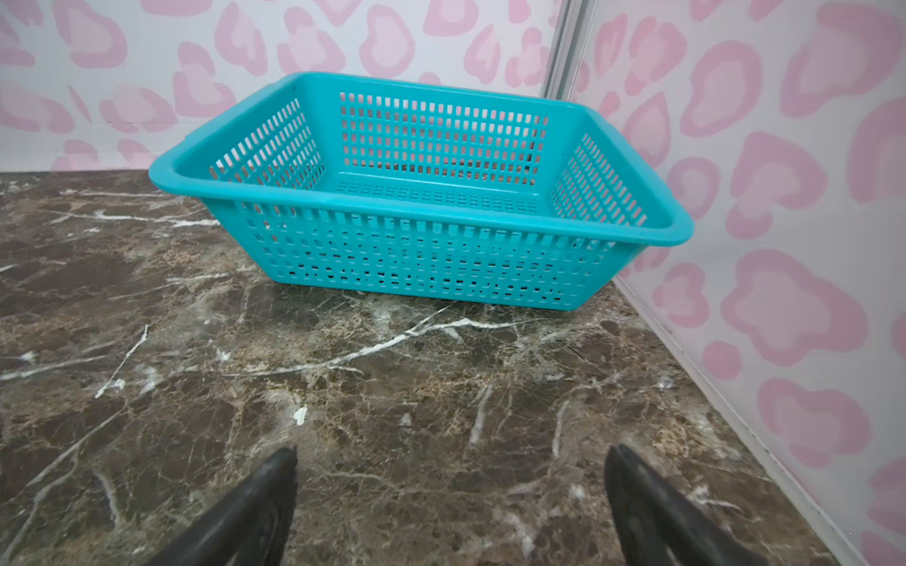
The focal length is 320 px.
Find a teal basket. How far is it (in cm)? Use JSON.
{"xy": [373, 185], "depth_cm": 40.7}
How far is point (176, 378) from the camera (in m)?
0.215
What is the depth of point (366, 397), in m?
0.218
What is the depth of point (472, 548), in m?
0.167
